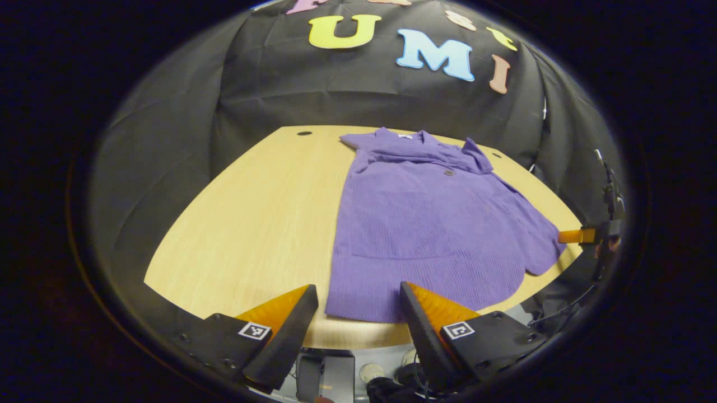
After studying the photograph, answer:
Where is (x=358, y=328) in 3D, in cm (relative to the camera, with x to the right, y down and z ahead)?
(0.0, 13.1, 13.1)

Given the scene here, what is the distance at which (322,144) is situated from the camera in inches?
20.52

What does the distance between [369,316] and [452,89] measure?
1.00 metres

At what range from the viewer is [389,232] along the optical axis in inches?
9.32

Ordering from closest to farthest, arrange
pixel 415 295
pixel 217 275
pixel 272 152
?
pixel 415 295 < pixel 217 275 < pixel 272 152

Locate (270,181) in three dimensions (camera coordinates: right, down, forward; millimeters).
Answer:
(-180, -56, 331)

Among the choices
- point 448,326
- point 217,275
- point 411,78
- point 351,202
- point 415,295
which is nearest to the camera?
point 448,326

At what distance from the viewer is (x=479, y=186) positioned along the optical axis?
359mm

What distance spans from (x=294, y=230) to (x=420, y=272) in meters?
0.17

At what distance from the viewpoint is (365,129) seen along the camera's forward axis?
72.4 cm

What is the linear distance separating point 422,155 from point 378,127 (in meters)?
0.46

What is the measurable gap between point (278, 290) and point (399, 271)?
0.446 feet

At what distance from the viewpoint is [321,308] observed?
147 millimetres

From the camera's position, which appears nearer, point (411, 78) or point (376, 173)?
point (376, 173)

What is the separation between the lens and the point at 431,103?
0.68 meters

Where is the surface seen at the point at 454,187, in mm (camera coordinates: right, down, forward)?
(205, -45, 343)

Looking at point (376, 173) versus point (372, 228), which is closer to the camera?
point (372, 228)

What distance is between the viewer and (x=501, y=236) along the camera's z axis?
0.22 metres

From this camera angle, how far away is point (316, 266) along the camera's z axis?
19.1 cm

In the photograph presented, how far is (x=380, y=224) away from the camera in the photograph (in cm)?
25.0

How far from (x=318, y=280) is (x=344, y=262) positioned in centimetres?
3.8

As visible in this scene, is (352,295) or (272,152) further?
(272,152)

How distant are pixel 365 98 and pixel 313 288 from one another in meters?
0.84
